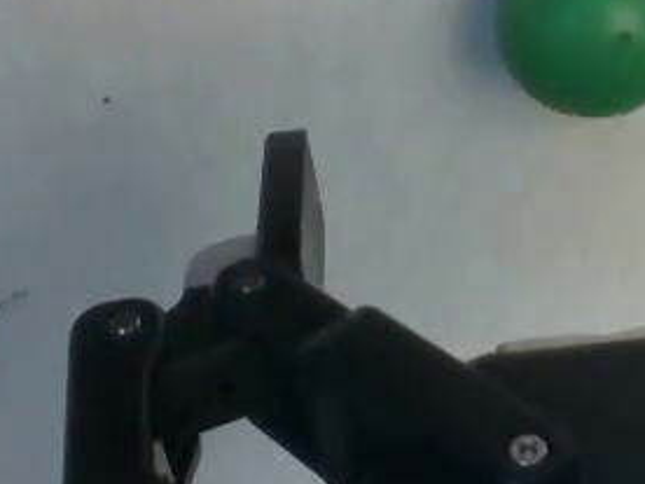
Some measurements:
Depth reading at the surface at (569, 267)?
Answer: ~37.9 cm.
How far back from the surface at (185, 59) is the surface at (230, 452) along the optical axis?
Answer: ~7.1 cm.
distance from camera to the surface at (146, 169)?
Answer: ~35.9 cm.
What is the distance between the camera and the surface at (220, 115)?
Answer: ~35.1 cm.
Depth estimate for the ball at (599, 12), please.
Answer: ~29.9 cm.
